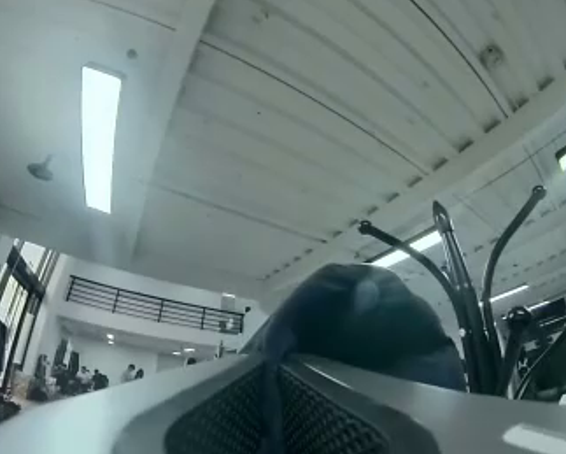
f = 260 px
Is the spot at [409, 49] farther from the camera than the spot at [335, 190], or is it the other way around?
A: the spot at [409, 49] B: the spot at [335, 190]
B
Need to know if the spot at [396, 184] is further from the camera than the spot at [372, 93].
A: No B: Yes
B
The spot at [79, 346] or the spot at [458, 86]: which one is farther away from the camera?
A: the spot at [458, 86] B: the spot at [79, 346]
B
